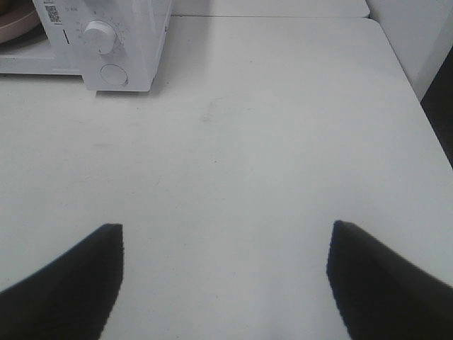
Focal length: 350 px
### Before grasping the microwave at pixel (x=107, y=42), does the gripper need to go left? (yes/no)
Yes

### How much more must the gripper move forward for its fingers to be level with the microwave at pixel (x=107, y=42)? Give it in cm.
36.5 cm

